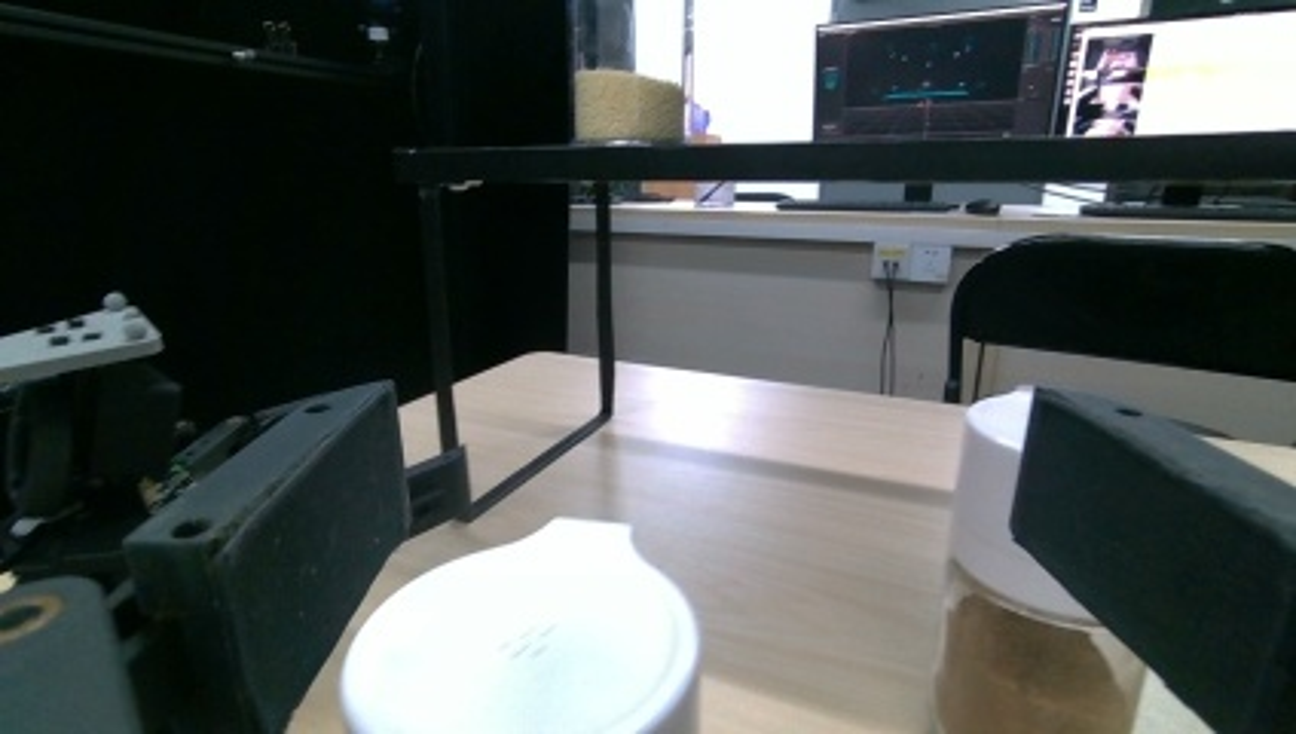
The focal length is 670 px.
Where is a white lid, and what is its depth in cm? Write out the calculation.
Position in the image: (536, 637)
Edge pixels: (365, 626), (695, 626)
Size in pixels = 695 − 365 = 330 px
Actual size ≈ 5.7 cm
Depth = focal length × actual size ÷ size in pixels = 670 × 5.7 ÷ 330 = 11.6 cm
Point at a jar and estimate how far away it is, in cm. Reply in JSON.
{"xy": [1037, 671], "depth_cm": 20.0}
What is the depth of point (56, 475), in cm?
18.2
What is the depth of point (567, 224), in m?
1.568
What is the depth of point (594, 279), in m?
1.883
